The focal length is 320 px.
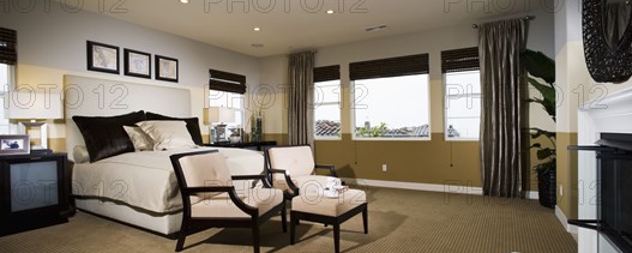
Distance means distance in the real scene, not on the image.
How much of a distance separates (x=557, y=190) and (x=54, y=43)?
5.81 meters

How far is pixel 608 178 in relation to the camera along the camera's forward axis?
1.61m

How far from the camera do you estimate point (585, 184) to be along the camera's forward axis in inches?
74.0

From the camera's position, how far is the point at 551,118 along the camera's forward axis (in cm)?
413

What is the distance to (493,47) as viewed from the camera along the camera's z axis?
4408 millimetres

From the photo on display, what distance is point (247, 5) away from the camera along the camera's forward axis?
157 inches

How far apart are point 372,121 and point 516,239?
315cm

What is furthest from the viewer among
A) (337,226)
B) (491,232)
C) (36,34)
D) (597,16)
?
(36,34)

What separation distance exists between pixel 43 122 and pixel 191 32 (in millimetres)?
2282

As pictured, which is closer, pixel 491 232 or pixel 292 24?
pixel 491 232

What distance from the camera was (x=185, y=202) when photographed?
2.54 meters

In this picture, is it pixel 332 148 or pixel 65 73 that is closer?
pixel 65 73

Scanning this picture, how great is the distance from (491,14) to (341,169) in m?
3.33

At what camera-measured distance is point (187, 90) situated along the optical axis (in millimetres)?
5239

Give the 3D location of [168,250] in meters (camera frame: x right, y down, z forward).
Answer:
(-1.19, 0.99, 2.62)

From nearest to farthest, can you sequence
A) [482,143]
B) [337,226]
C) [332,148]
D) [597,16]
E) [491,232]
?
[597,16] < [337,226] < [491,232] < [482,143] < [332,148]

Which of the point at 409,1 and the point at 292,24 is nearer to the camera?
the point at 409,1

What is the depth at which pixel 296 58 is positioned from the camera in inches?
243

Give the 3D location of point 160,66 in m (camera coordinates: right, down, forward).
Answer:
(-2.32, -0.89, 4.88)

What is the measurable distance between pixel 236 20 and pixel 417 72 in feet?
9.27

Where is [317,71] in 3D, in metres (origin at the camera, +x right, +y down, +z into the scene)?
(0.03, -1.03, 6.07)

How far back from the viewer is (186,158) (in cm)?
262

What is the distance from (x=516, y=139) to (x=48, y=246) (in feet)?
17.0
